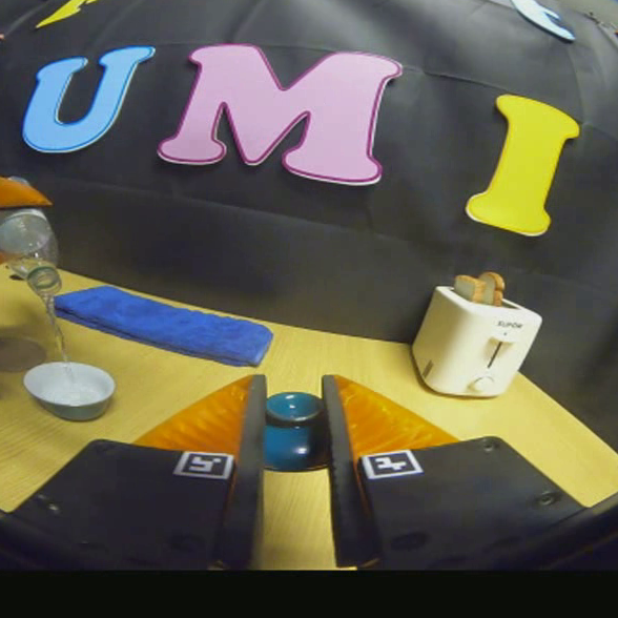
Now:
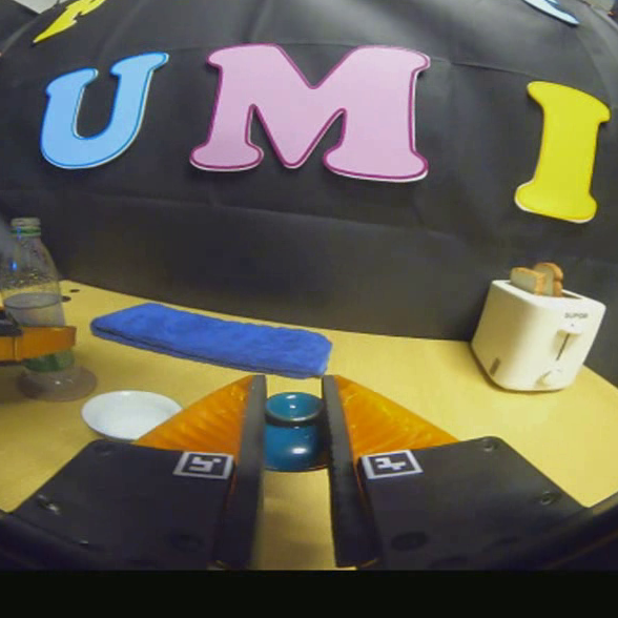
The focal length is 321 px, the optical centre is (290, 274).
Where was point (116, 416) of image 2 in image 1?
[57, 390]
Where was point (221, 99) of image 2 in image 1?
[195, 95]
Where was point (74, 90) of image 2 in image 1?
[62, 77]
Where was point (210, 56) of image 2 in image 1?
[193, 53]
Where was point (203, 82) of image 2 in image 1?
[181, 78]
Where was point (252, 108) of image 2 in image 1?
[223, 106]
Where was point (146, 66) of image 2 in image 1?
[132, 59]
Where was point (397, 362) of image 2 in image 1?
[334, 357]
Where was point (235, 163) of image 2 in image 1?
[199, 157]
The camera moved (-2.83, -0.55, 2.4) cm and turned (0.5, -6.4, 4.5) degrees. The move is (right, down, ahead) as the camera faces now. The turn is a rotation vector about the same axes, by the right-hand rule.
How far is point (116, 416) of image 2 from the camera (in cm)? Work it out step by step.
Match in image 1: (57, 390)
Lens distortion: too large to triangulate
Depth by eye ≈ 21.6 cm
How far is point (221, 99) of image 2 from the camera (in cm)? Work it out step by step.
Match in image 1: (195, 95)
Lens distortion: too large to triangulate
Depth by eye ≈ 45.2 cm
